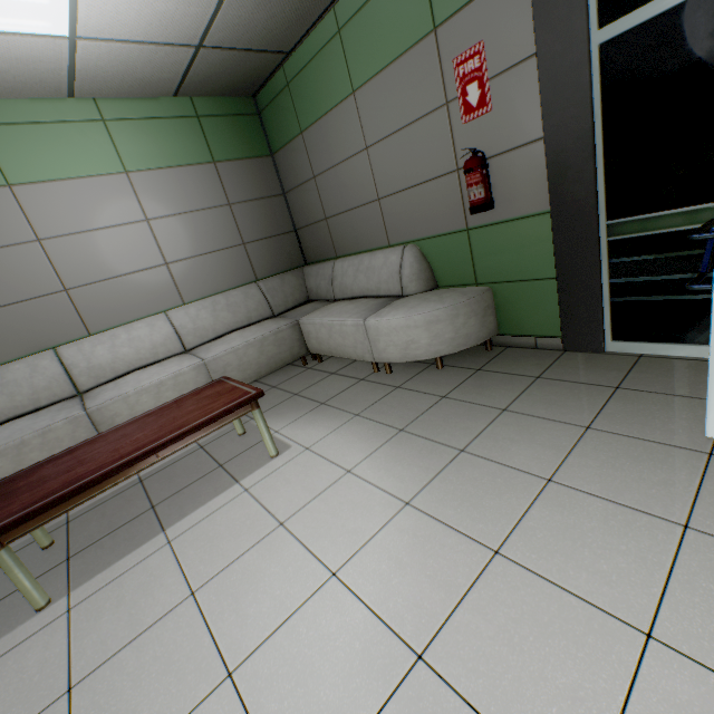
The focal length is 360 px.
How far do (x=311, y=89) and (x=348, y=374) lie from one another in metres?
3.11

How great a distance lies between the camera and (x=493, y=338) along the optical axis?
345 cm

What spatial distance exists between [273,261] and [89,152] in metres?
2.20

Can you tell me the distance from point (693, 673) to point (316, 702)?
1108 millimetres

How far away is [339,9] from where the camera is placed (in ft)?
10.6

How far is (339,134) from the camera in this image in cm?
385

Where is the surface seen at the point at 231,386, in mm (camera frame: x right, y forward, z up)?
(-970, 2758, -228)

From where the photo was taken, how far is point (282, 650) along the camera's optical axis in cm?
134

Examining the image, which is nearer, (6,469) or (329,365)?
(6,469)

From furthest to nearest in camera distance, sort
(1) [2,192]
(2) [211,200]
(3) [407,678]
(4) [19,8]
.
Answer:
(2) [211,200] > (1) [2,192] > (4) [19,8] > (3) [407,678]

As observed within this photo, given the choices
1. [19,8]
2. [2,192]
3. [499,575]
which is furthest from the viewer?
[2,192]

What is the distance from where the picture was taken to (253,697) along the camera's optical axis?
4.02 feet

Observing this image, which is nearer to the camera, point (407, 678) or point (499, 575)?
point (407, 678)

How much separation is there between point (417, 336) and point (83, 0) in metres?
3.37

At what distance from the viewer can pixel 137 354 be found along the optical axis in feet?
12.6

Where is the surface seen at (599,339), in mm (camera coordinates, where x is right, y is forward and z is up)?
(1865, 2744, 133)

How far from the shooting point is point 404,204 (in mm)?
3602

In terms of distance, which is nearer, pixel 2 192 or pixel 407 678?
pixel 407 678

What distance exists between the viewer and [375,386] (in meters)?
3.33

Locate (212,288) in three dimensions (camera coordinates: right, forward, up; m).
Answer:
(-1.83, 4.51, 0.87)

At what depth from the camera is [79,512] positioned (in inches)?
105

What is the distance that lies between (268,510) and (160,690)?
2.87 feet

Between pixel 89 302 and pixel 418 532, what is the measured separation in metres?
3.98
